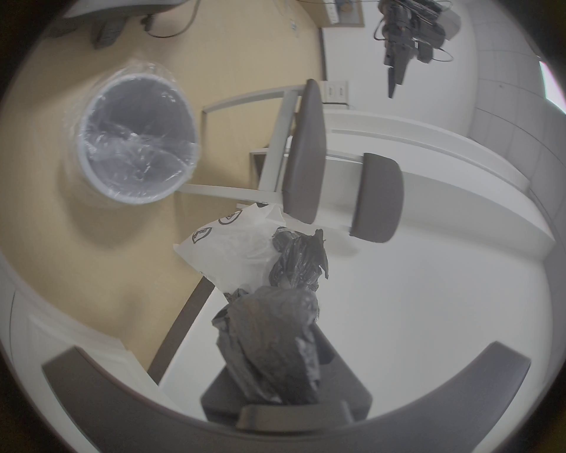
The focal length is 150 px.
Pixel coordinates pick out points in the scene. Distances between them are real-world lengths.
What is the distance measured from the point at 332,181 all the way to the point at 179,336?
102.7 cm

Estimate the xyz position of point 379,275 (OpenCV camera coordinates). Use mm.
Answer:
(415, 205, 565)

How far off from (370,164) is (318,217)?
1.263 ft

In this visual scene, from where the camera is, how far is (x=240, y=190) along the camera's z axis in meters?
0.364

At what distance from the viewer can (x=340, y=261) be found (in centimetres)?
64.1

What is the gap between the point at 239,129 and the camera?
682mm

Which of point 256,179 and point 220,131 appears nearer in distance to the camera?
point 220,131

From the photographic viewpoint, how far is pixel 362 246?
0.680 meters

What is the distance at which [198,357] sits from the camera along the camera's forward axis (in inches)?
16.32

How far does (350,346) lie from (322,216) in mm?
629

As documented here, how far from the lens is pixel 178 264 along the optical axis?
1.720 feet

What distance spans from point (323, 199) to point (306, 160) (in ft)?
1.985

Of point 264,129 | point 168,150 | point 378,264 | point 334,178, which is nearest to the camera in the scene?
point 168,150

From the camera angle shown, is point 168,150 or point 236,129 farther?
point 236,129

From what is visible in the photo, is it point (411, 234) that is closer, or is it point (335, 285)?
point (335, 285)

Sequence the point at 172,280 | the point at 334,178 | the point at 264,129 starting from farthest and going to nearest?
the point at 264,129 → the point at 334,178 → the point at 172,280

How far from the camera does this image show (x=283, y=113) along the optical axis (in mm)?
331

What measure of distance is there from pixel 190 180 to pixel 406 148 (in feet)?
4.278

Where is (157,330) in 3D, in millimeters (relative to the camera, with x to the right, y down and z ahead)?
(-504, 415, 426)

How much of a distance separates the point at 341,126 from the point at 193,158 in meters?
1.234

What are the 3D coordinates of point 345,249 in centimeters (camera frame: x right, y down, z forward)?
(29.4, 10.4, 68.3)

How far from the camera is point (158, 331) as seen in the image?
1.404 feet

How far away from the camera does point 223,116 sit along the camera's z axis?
1.846ft
